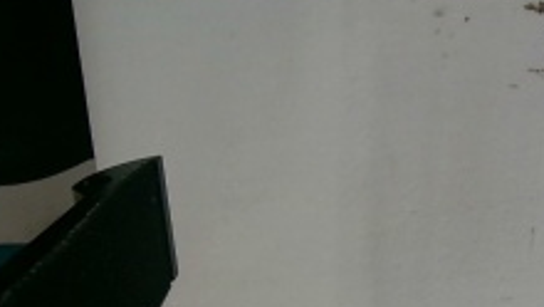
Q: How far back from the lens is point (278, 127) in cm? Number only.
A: 28.6
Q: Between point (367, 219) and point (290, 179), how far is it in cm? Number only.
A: 4.7
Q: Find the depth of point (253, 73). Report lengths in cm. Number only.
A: 28.1
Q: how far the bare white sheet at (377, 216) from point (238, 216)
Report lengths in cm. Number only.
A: 7.5
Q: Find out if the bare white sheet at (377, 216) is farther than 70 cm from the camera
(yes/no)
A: no
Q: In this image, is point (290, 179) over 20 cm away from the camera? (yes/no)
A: yes
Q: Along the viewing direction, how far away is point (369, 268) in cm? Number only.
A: 29.9
